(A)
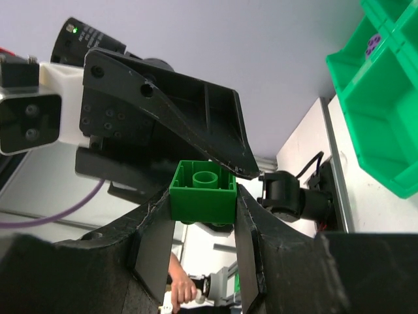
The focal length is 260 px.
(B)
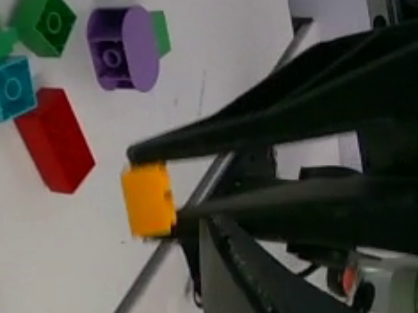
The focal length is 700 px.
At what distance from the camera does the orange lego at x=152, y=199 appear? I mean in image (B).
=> 17.1 cm
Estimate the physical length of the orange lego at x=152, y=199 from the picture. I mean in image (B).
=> 1.8 cm
